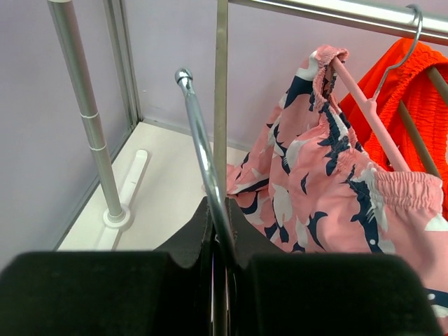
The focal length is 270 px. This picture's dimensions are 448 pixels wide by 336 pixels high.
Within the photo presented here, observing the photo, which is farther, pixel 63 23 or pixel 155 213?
pixel 155 213

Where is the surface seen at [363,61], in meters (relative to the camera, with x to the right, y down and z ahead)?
(0.264, -0.210, 0.518)

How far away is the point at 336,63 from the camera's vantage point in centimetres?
32.1

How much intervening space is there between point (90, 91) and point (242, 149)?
1.614ft

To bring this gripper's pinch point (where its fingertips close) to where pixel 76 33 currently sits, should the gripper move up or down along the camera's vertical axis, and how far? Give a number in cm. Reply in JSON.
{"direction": "up", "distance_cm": 14.9}

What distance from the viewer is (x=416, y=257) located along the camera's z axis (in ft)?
0.614

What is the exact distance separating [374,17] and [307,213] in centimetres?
20.8

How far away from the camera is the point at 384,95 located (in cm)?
37.6

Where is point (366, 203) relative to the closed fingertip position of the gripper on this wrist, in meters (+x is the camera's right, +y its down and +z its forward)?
(0.123, 0.009, 0.083)

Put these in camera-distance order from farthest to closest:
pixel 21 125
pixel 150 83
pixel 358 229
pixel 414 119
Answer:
pixel 150 83 → pixel 21 125 → pixel 414 119 → pixel 358 229

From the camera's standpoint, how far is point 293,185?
0.363 metres

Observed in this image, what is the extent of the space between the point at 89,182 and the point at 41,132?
20.2 centimetres

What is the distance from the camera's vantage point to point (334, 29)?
48.6cm

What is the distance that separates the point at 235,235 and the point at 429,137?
14.67 inches

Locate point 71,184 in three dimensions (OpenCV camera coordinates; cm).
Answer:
(-32.8, 3.0, 57.9)

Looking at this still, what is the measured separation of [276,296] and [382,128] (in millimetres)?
258

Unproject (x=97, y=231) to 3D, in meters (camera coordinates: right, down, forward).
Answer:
(-0.267, 0.127, 0.566)

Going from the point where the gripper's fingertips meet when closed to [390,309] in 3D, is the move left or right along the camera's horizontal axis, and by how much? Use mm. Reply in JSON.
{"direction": "right", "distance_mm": 20}

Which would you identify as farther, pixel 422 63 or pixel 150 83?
pixel 150 83

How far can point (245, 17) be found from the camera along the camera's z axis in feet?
1.662

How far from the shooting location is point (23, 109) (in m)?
0.406

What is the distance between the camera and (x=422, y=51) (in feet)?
1.062

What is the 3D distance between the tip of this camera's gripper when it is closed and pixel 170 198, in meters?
0.507

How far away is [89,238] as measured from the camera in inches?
21.86

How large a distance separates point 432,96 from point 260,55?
321 mm

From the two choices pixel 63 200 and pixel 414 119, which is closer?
pixel 414 119

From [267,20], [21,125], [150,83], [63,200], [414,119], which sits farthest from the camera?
[150,83]
